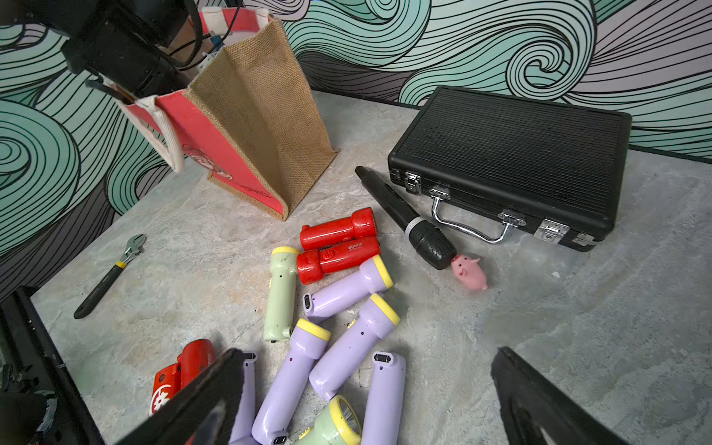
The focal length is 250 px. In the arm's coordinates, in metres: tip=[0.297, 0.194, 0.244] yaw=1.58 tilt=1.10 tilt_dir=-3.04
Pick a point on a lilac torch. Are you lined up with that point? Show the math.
Lilac torch: pixel (376, 322)
Spot straight below the gripper: (398, 398)
Offset right in the picture ≈ -0.019 m
Offset up in the picture ≈ 0.071 m
Picture right, in the arm's axes = (cos(yaw), sin(yaw)) = (cos(1.58), sin(1.58)) = (-0.009, 1.000)
Picture up, in the arm's axes = (-sin(yaw), cos(yaw)) = (-1.000, -0.009)
Move = offset right × picture right + offset up × picture up = -0.019 × (-0.009, 1.000) + 0.071 × (-1.000, -0.009) = (-0.071, -0.020) m
Target = tip + move = (0.297, 0.194) + (-0.071, -0.020) = (0.226, 0.174) m
Distance to move = √((-0.071)² + (-0.020)²) = 0.074 m
Lined up (within 0.02 m)? 0.074 ≥ 0.02, so no
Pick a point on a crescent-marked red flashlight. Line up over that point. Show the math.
Crescent-marked red flashlight: pixel (330, 260)
Spot straight below the gripper: (398, 398)
Offset right in the picture ≈ -0.087 m
Offset up in the picture ≈ 0.158 m
Picture right, in the arm's axes = (cos(yaw), sin(yaw)) = (cos(1.58), sin(1.58)) = (-0.009, 1.000)
Picture up, in the arm's axes = (-sin(yaw), cos(yaw)) = (-1.000, -0.009)
Move = offset right × picture right + offset up × picture up = -0.087 × (-0.009, 1.000) + 0.158 × (-1.000, -0.009) = (-0.157, -0.088) m
Target = tip + move = (0.297, 0.194) + (-0.157, -0.088) = (0.140, 0.106) m
Distance to move = √((-0.157)² + (-0.088)²) = 0.180 m
Lined up before moving (within 0.02 m)? 0.180 ≥ 0.02, so no
